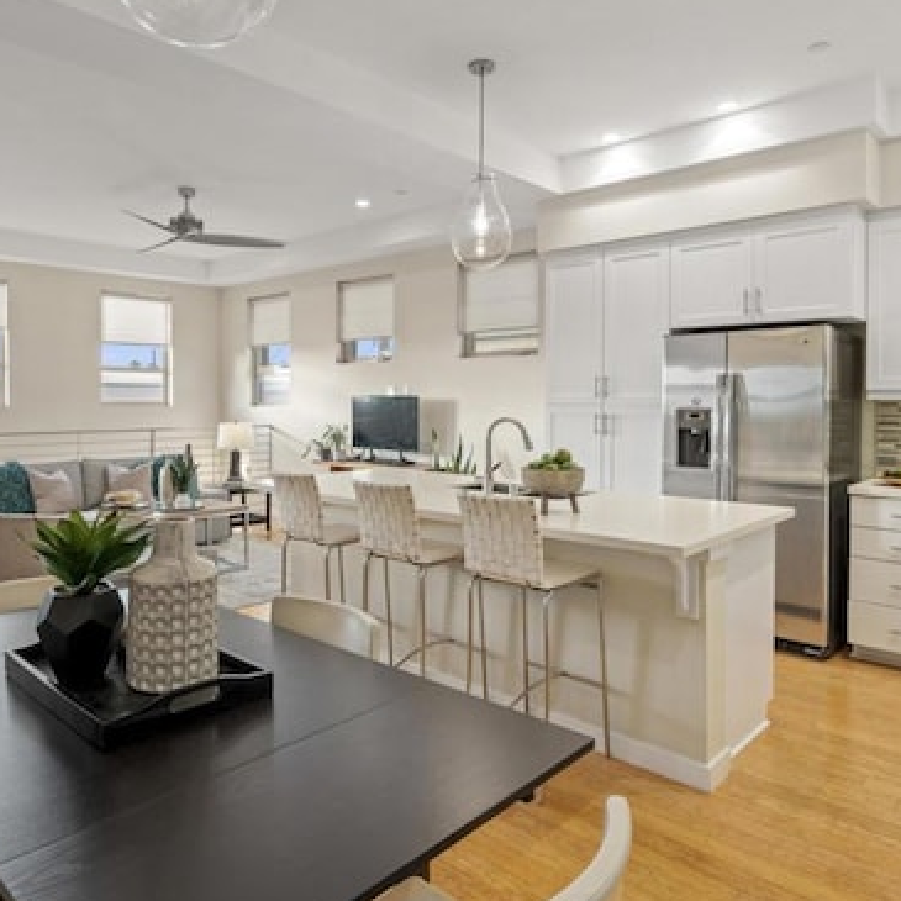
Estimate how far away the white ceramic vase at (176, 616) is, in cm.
139.9
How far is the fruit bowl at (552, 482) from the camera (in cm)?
307.0
